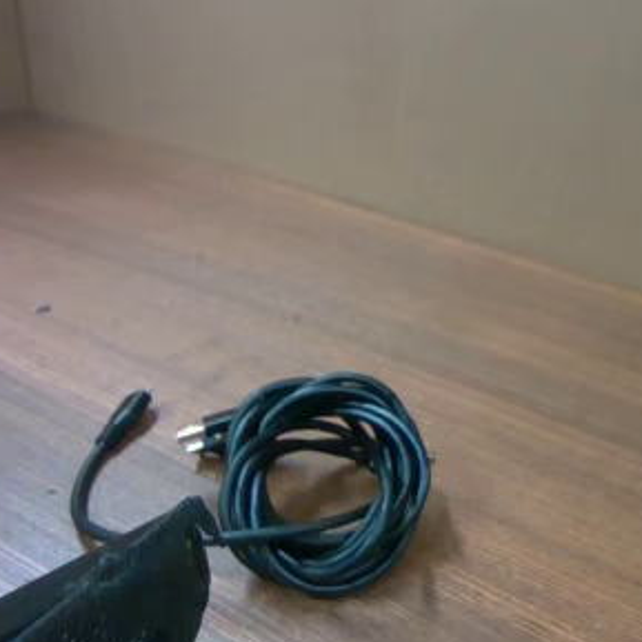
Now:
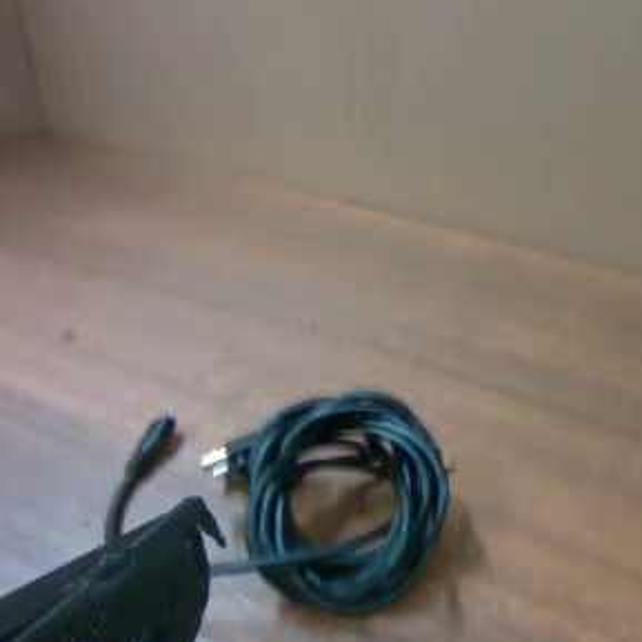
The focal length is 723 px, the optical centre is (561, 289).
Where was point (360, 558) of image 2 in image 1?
[335, 540]
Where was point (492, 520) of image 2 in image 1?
[470, 512]
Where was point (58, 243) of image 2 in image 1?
[38, 219]
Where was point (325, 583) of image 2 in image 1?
[298, 563]
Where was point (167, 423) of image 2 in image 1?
[142, 398]
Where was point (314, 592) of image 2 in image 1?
[286, 571]
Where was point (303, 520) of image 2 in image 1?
[278, 501]
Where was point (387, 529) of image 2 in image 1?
[365, 513]
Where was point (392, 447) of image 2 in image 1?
[374, 431]
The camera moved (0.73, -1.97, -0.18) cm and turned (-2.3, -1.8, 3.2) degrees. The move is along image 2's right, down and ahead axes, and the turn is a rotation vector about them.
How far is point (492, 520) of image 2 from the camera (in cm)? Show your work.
Same point in image 1: (470, 512)
Lens distortion: small
Without the rotation = (470, 512) rotated by (2.3, 1.8, -3.2) degrees = (505, 484)
Disparity in y = 484 - 520 = -36 px
Pixels from centre = 484 - 289 = 195 px
Depth = (focal length * move down - pixels from centre * move ahead) / disparity = (723 * (-1.97) - 195 * (-0.18)) / (-36) = (-1424.31 - (-35.1)) / (-36) = -1389.21 / (-36) = 38.6 cm
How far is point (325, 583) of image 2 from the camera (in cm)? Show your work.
Same point in image 1: (298, 563)
Lens distortion: small
Without the rotation = (298, 563) rotated by (2.3, 1.8, -3.2) degrees = (341, 541)
Disparity in y = 541 - 583 = -42 px
Pixels from centre = 541 - 289 = 252 px
Depth = (focal length * move down - pixels from centre * move ahead) / disparity = (723 * (-1.97) - 252 * (-0.18)) / (-42) = (-1424.31 - (-45.36)) / (-42) = -1378.95 / (-42) = 32.8 cm
